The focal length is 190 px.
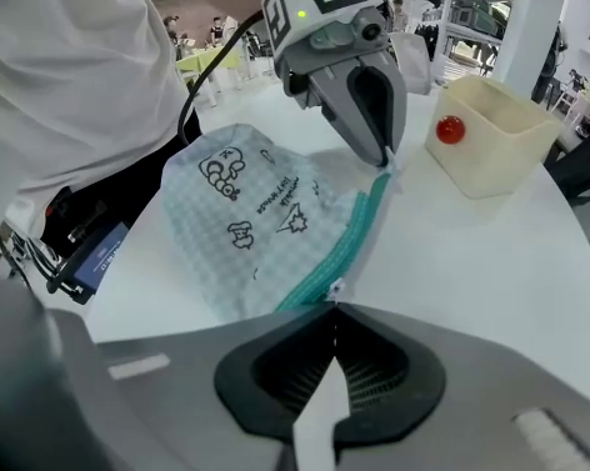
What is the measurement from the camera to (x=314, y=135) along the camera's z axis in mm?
243

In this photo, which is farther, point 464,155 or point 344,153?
point 344,153

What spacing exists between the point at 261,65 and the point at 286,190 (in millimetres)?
3945

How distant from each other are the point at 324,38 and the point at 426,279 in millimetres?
209

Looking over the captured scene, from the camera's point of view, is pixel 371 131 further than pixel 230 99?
No

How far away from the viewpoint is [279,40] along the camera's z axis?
115 mm

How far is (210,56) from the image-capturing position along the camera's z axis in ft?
6.10

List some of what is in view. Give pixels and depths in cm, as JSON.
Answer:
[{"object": "zip", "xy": [338, 240], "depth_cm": 12.4}]

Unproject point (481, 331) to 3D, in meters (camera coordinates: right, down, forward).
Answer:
(0.131, 0.078, 0.090)

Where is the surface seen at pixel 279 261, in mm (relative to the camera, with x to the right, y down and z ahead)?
(-10, 17, 124)

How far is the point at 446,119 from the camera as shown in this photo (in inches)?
4.93

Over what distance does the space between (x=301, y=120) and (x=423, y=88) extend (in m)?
1.34

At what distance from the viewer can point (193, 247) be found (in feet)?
0.48

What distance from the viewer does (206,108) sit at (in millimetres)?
2347

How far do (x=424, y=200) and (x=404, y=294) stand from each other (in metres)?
0.10

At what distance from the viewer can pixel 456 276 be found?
0.12 metres

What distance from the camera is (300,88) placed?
151 millimetres

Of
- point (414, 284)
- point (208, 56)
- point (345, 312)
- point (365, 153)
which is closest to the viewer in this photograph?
point (345, 312)
